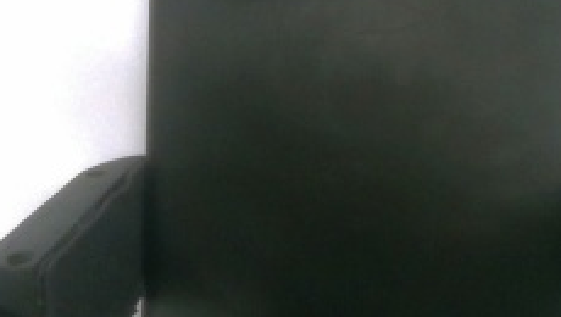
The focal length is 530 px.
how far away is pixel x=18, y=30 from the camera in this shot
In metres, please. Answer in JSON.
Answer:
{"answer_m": 0.104}
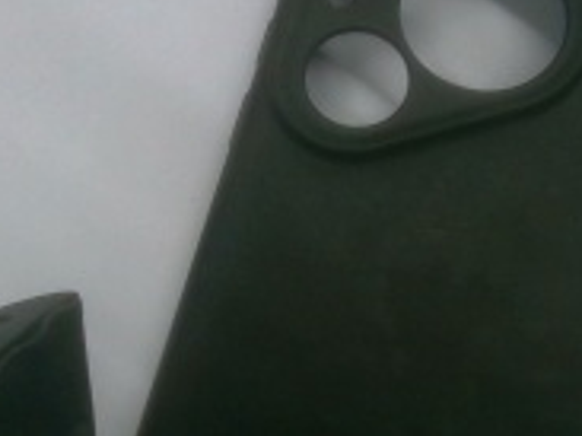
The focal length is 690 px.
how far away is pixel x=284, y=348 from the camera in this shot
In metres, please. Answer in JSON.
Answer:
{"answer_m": 0.110}
